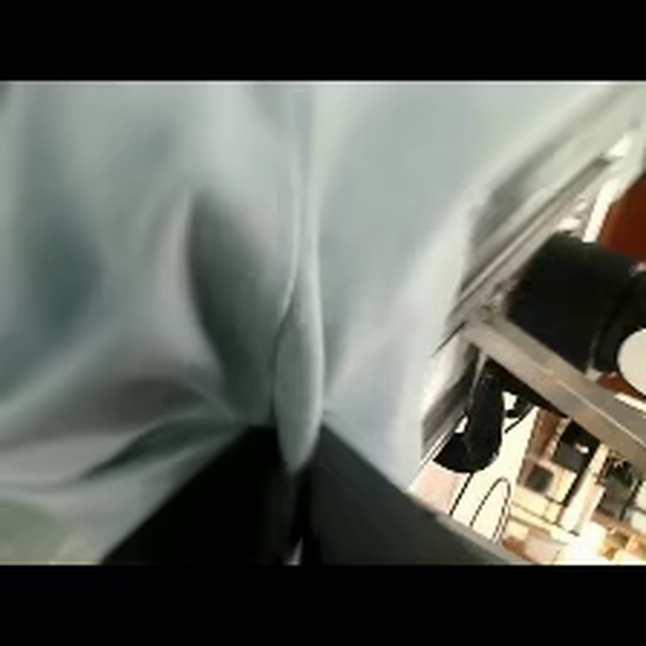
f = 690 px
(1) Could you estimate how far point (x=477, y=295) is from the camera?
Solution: Around 49 centimeters.
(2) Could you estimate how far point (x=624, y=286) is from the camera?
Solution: Around 51 centimeters.
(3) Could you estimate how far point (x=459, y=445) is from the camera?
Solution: Around 59 centimeters.
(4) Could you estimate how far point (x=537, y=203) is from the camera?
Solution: Around 56 centimeters.
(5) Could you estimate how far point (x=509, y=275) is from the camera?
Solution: Around 52 centimeters.
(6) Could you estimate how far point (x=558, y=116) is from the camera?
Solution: Around 51 centimeters.
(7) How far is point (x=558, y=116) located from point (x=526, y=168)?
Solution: Best guess: 5 centimeters.
